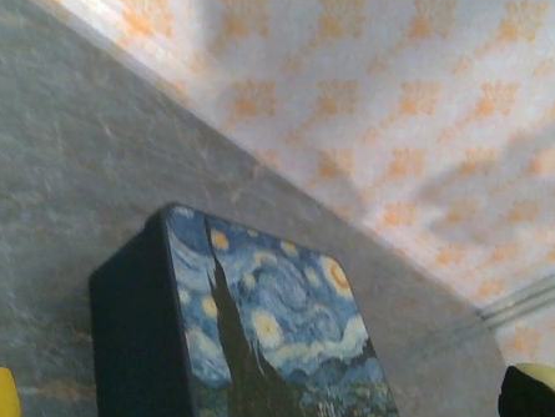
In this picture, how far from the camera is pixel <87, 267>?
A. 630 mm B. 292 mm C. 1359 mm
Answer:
B
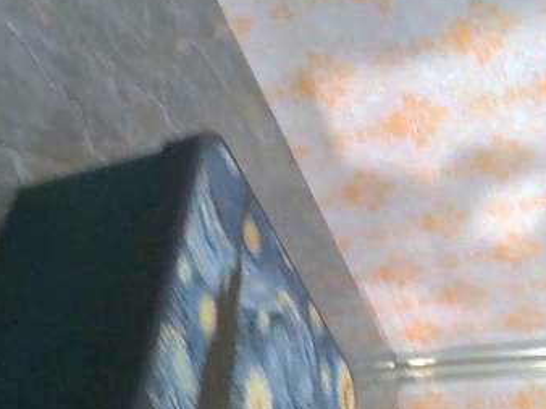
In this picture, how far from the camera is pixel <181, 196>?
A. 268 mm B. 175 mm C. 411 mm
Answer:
B
